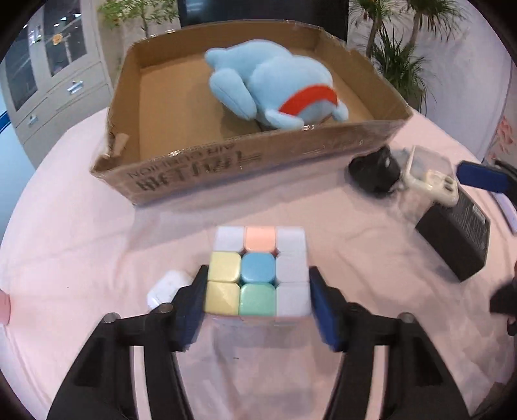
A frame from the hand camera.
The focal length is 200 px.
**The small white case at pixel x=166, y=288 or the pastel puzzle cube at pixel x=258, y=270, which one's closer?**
the pastel puzzle cube

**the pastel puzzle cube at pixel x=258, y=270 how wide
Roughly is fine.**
2 cm

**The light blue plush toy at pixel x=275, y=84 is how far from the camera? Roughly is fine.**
The light blue plush toy at pixel x=275, y=84 sits about 18 cm away.

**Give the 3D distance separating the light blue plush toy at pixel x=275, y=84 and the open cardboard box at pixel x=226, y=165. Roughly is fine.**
approx 10 cm

